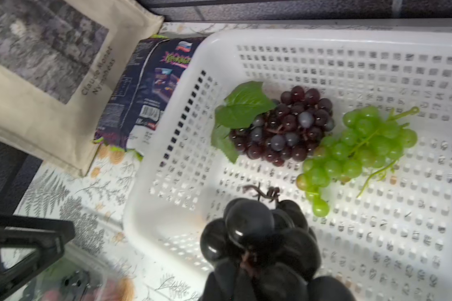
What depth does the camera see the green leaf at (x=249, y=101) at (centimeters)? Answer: 35.2cm
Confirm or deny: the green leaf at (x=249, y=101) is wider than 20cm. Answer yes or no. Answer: no
